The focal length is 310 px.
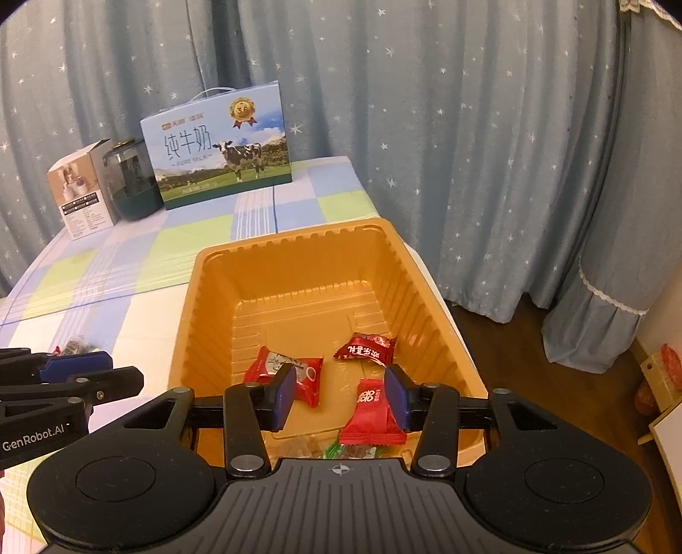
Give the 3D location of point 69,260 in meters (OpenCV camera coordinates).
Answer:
(-0.560, -0.072, 0.479)

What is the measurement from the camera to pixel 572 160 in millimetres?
848

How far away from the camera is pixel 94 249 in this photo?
495mm

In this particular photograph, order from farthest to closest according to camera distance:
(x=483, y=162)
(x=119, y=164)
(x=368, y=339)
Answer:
(x=483, y=162) → (x=119, y=164) → (x=368, y=339)

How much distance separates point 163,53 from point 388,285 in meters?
0.70

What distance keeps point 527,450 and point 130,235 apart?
656 millimetres

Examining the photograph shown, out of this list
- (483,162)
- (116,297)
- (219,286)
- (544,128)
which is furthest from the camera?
(483,162)

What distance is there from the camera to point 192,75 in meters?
0.53

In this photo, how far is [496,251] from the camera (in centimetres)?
106.0

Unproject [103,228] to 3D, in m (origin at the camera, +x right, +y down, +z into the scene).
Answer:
(-0.528, -0.149, 0.557)

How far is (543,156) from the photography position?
77.3cm

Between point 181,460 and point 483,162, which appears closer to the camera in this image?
point 181,460

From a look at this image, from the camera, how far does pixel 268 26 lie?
1.696 ft

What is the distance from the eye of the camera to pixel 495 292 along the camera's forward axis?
1.17 metres

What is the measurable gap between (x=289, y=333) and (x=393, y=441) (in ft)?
0.51

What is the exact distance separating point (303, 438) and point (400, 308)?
143mm

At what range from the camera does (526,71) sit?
63.9 cm

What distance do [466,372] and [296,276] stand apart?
21.8 cm

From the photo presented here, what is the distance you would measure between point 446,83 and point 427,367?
0.82 meters

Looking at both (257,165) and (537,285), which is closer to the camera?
(257,165)

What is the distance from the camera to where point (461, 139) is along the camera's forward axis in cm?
84.4

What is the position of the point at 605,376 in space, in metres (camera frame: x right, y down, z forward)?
(1.164, 0.356, 1.002)
